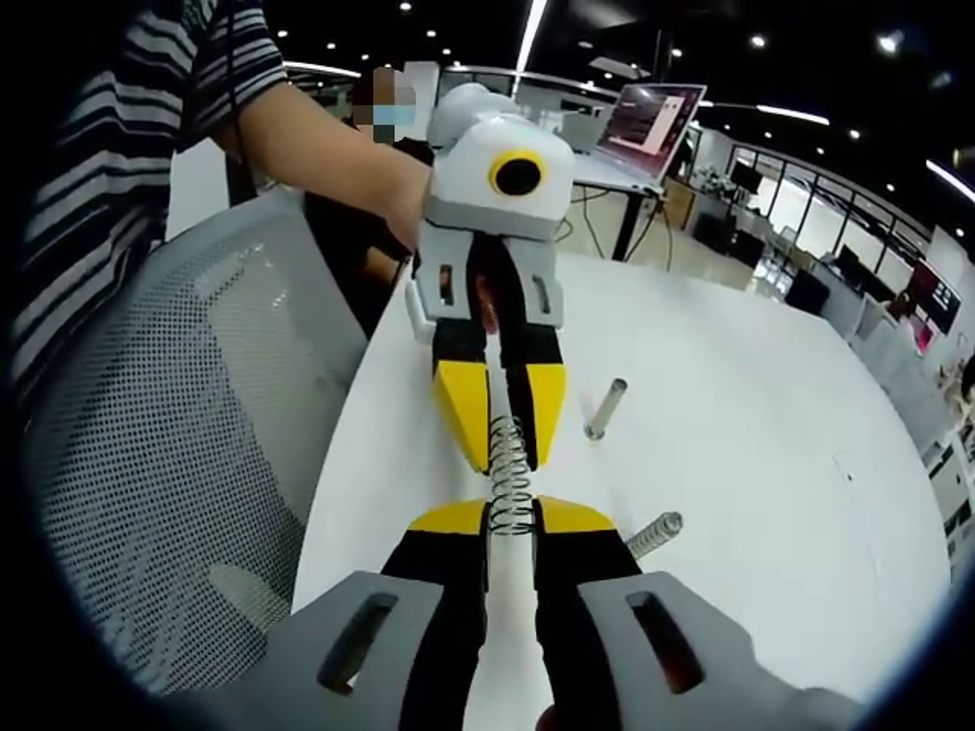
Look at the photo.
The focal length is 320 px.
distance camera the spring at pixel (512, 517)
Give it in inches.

4.7in

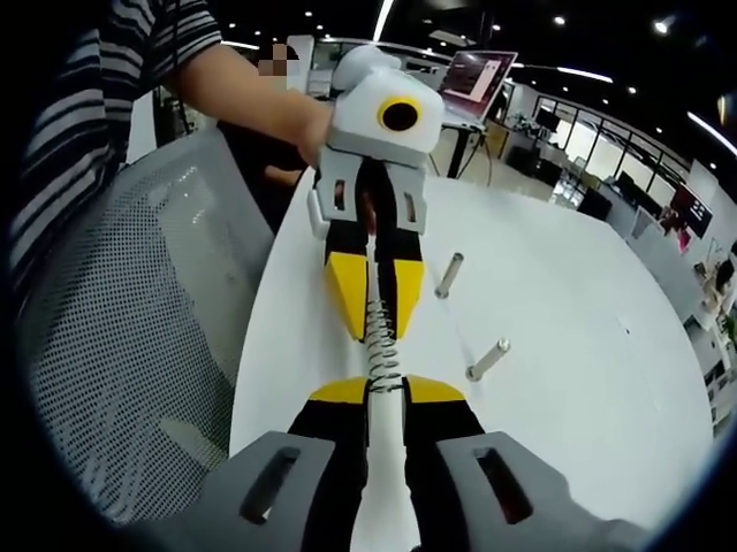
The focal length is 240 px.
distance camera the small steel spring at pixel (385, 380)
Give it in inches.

4.7in

